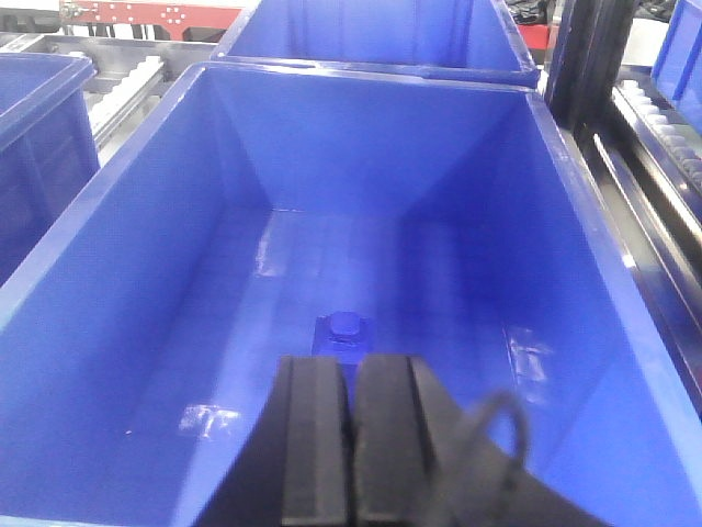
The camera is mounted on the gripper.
Okay, the surface at (217, 428) versus the surface at (587, 396): which one's closer to the camera?

The surface at (587, 396) is in front.

Which has the lower depth value, the surface at (580, 197) or the surface at (694, 150)?

The surface at (580, 197) is closest.

Given 110cm, is the surface at (200, 81) nearer the camera than that?

Yes

Say the depth of the surface at (102, 289). [centimetres]

That's 37.4cm.

Checking: how far is the surface at (74, 300) from my camera right now? [centimetres]

Maybe 34.0cm.

how far away is the surface at (580, 197) from the surface at (217, 428)
[centimetres]

My estimate is 32.2cm.

